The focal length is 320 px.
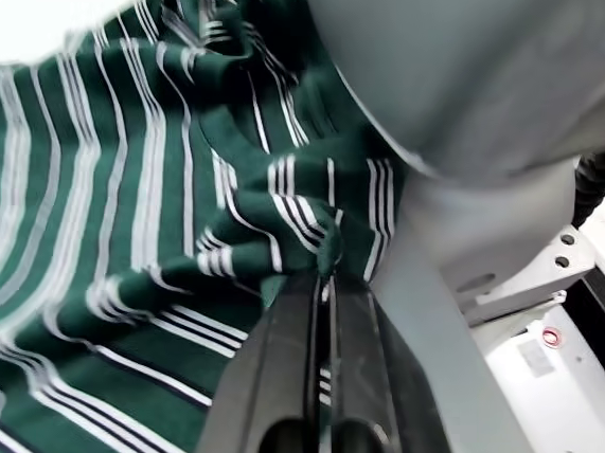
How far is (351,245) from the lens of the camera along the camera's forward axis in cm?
10.4

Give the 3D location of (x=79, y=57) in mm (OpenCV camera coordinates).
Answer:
(-112, -85, 171)

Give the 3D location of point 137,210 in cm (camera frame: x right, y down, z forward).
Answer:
(-7.2, -0.7, 14.4)

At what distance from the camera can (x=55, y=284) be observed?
0.144 m

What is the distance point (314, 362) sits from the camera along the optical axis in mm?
61

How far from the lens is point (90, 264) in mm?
136

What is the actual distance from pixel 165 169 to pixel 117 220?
31mm

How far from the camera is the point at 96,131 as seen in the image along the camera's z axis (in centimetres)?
17.1

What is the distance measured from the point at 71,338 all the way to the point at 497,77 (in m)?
0.168

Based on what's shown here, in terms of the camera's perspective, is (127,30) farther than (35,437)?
Yes

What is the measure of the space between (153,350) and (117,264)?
4.6cm

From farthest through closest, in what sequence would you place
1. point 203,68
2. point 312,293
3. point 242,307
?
point 203,68 > point 242,307 > point 312,293

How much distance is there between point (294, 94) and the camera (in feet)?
0.493

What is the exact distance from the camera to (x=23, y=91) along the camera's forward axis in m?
0.178

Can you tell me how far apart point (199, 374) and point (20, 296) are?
0.339 feet

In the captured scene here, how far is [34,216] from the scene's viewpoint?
0.159m

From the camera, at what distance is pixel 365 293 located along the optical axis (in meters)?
0.078

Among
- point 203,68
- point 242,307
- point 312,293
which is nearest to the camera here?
point 312,293

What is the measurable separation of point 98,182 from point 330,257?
0.128 m

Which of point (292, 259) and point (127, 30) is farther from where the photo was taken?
point (127, 30)

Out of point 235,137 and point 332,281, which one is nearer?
point 332,281

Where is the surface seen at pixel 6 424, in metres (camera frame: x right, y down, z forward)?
(-0.098, 0.066, 0.104)
